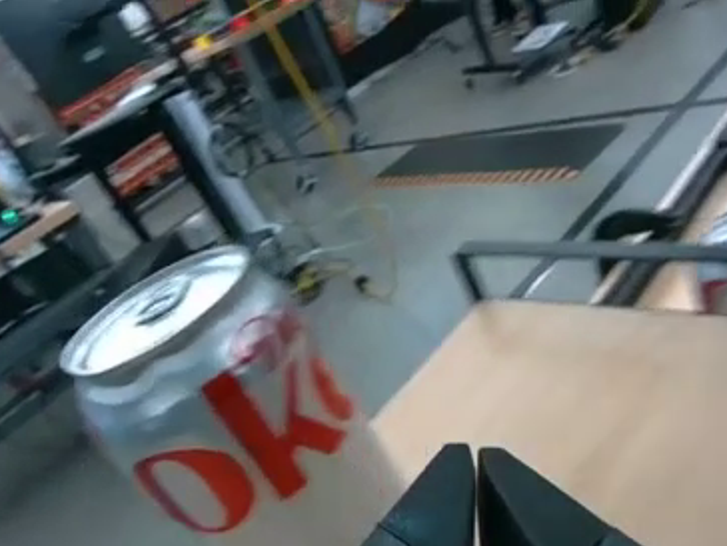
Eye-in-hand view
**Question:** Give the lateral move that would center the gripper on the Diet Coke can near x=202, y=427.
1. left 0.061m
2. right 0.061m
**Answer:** 1. left 0.061m

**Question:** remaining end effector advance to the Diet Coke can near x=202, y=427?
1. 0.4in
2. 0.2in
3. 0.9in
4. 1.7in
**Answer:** 4. 1.7in

